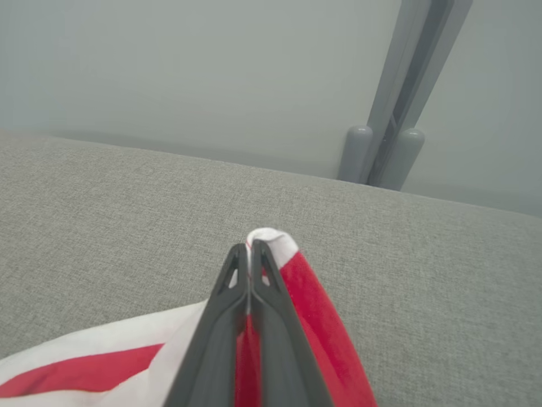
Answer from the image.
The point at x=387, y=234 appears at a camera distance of 8 in.
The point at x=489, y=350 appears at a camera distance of 6 in.
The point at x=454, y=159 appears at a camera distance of 17 in.
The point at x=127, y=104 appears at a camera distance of 20 in.
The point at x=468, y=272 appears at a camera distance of 7 in.
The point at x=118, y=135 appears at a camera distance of 22 in.
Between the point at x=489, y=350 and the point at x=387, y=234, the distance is 3 in.
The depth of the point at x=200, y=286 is 7 in.
